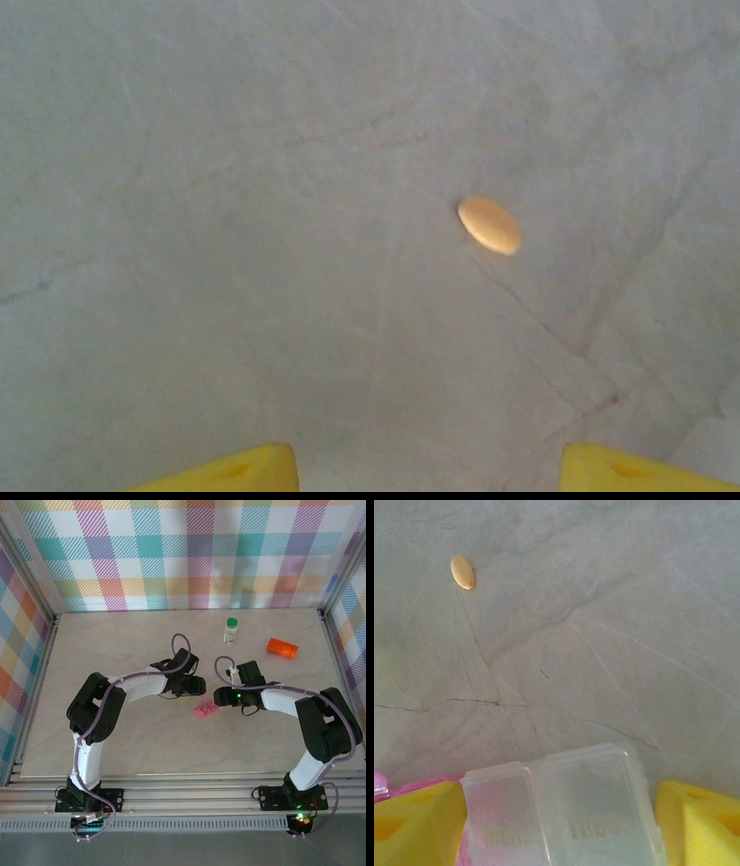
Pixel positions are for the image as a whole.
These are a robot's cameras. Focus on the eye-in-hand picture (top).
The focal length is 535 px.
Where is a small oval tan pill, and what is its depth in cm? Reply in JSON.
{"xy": [489, 225], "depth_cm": 11.4}
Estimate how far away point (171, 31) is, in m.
0.092
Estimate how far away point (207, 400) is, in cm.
9.8
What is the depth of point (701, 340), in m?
0.143
